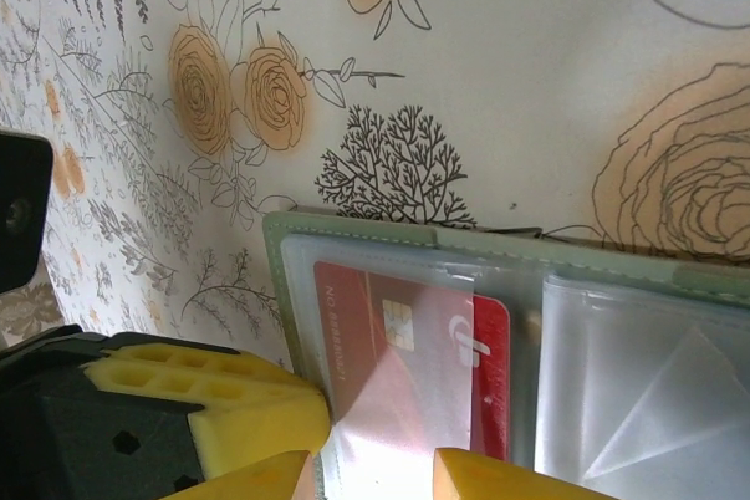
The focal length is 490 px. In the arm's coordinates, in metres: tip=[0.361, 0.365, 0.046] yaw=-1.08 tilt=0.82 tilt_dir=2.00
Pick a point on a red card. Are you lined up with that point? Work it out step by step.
Red card: at (383, 319)
Going straight down, the gripper lands at: (441, 424)
Offset right in the image ~ -0.018 m
Offset up in the image ~ 0.020 m
Image right, in the arm's axes = (cos(yaw), sin(yaw)) = (cos(-1.08), sin(-1.08)) = (0.471, -0.882)
Image up, in the arm's axes = (-sin(yaw), cos(yaw)) = (0.882, 0.471)
Move = offset right * image right + offset up * image up = -0.018 * (0.471, -0.882) + 0.020 * (0.882, 0.471) = (0.009, 0.025) m
Target = tip + move = (0.361, 0.365) + (0.009, 0.025) = (0.370, 0.390) m
Length of the move = sqrt(0.009**2 + 0.025**2) = 0.027 m
Lined up (within 0.02 m)? 0.027 >= 0.02, so no
